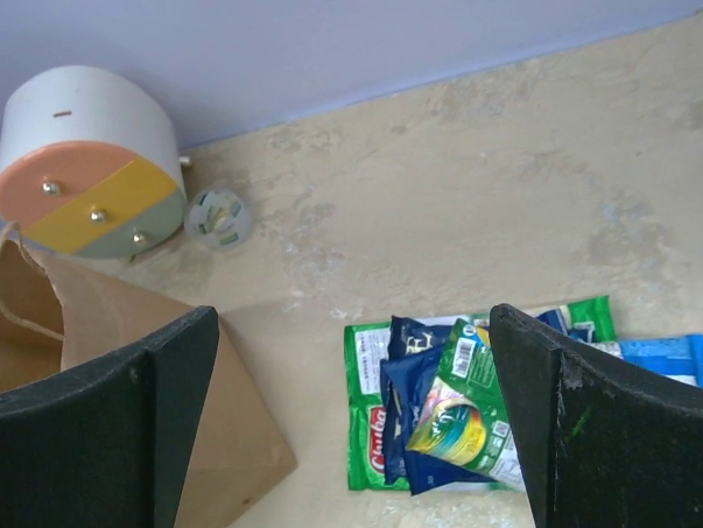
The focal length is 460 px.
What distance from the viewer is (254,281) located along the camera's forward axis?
0.677m

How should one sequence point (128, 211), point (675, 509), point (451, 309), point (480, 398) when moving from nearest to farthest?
point (675, 509) < point (480, 398) < point (451, 309) < point (128, 211)

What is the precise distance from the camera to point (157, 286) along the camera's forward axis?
0.750 meters

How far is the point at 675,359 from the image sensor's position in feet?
1.402

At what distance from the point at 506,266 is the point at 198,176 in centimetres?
55.0

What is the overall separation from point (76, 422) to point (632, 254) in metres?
0.546

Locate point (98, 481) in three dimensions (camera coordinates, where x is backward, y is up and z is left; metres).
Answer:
(-0.081, -0.039, 0.045)

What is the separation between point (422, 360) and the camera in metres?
0.464

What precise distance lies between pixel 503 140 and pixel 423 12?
0.646 feet

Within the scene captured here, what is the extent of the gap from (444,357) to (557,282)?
0.555 feet

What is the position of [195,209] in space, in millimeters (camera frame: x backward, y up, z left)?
(-723, 86, 246)

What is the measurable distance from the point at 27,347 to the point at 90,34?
0.437 meters

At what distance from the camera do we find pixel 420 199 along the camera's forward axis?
619mm

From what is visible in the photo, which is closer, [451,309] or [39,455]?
[39,455]

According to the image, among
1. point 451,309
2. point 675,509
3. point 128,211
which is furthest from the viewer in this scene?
point 128,211

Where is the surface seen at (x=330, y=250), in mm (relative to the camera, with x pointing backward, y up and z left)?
(-645, 19, 29)

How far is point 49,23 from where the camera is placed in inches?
24.70

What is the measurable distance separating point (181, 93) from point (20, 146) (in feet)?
0.830

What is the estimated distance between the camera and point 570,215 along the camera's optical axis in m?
0.533

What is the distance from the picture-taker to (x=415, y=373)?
0.461m

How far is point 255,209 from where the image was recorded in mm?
728

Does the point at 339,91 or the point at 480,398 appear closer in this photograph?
the point at 480,398

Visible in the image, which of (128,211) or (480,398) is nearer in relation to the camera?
(480,398)
